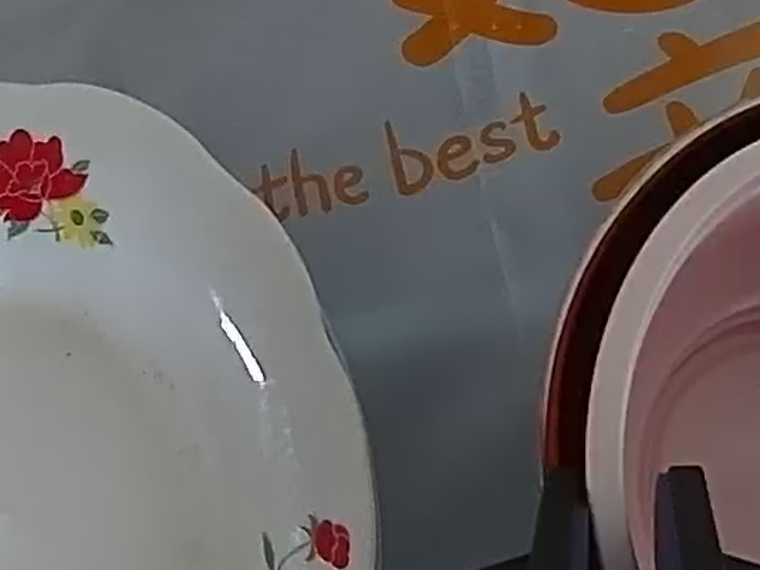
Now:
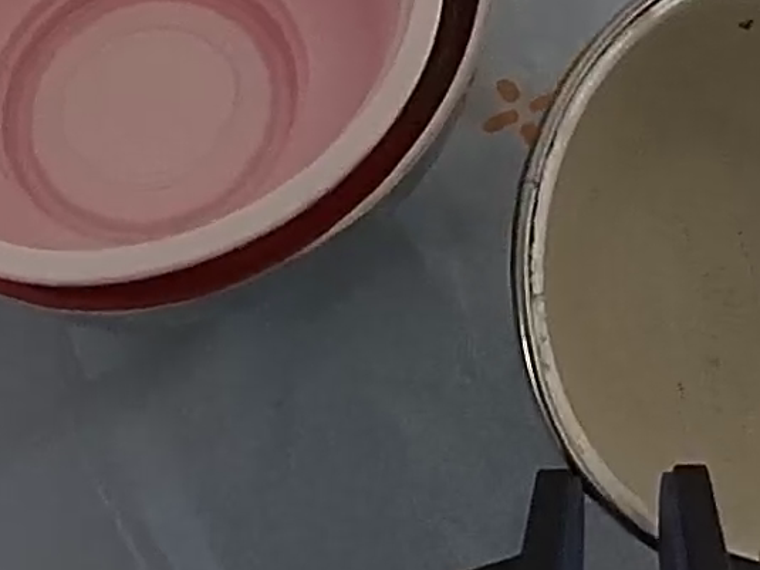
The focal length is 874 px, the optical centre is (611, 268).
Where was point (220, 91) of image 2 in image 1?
out of view
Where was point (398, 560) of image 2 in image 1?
out of view
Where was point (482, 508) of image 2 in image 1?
out of view
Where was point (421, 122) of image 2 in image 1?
out of view
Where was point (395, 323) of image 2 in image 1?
out of view
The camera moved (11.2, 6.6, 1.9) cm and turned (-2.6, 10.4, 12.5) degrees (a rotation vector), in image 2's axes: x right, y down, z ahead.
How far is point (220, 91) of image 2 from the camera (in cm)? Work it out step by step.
Same point in image 1: out of view, so can't triangulate
Depth ≈ 17.2 cm
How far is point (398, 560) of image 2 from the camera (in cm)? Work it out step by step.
Same point in image 1: out of view, so can't triangulate
Depth ≈ 17.6 cm
